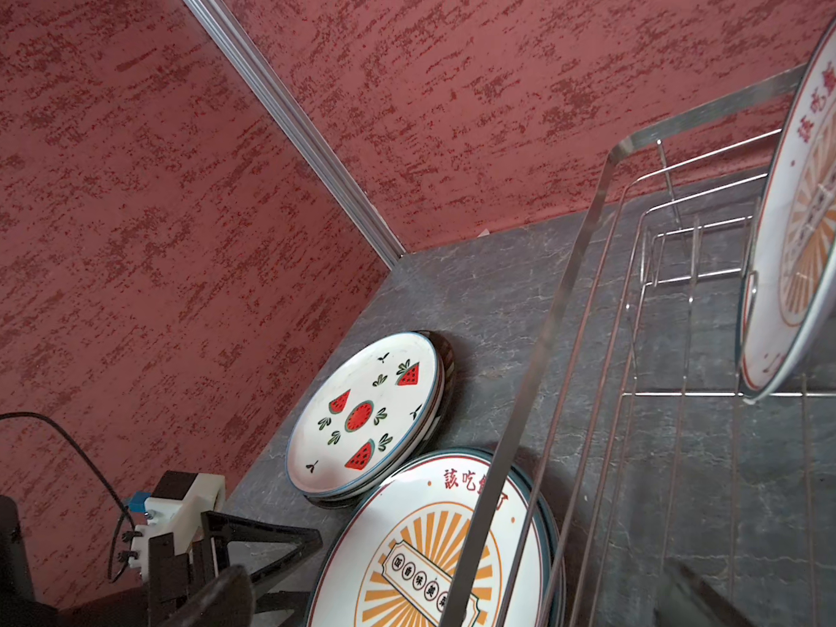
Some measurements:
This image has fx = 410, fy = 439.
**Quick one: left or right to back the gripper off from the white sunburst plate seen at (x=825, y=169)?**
left

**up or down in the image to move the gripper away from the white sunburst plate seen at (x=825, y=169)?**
down

